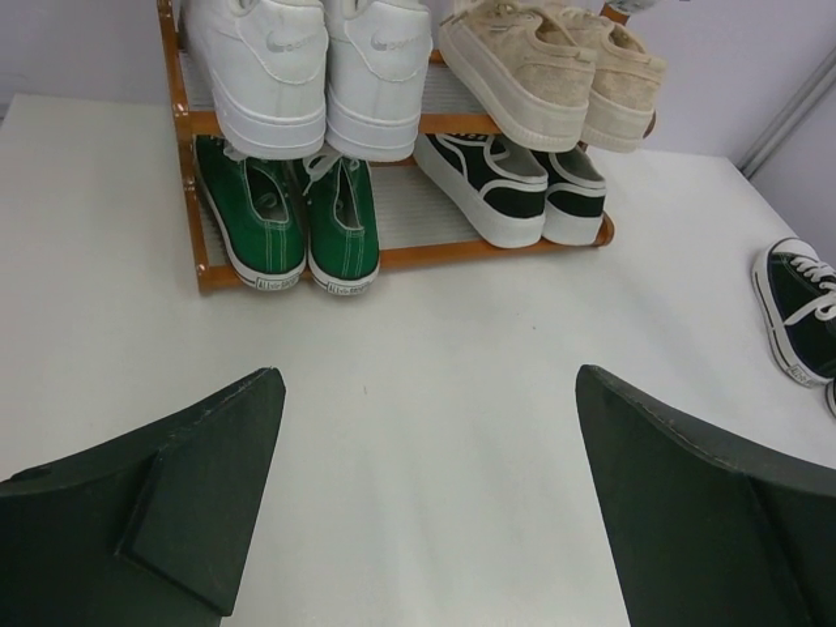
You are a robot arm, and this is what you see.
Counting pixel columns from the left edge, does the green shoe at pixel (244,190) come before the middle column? Yes
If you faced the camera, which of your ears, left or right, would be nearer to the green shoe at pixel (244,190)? Right
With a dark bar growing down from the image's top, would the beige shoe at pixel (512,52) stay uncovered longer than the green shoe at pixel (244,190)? No
